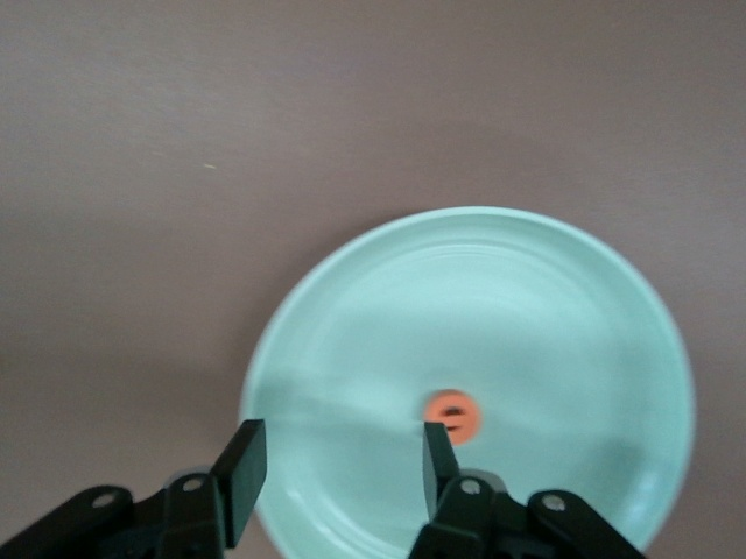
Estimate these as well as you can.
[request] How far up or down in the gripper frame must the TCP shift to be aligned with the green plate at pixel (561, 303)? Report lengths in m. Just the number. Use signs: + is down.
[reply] -0.044
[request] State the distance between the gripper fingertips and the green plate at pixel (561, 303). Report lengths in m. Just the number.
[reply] 0.117
